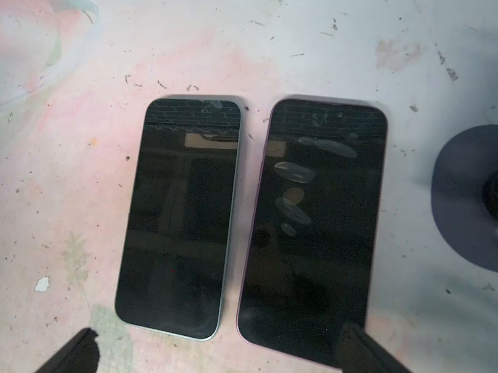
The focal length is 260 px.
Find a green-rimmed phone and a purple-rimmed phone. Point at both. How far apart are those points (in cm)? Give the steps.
Green-rimmed phone: at (182, 214), depth ≈ 17.2 cm
Purple-rimmed phone: at (313, 230), depth ≈ 15.6 cm
Offset across the image ≈ 8.1 cm
Depth offset = 17.2 - 15.6 = 1.6 cm
Distance = sqrt(offset across the image^2 + depth offset^2) = sqrt(8.1^2 + 1.6^2) = 8.3 cm
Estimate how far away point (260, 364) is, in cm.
15.6
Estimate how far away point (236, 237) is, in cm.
17.2
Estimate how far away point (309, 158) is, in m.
0.162
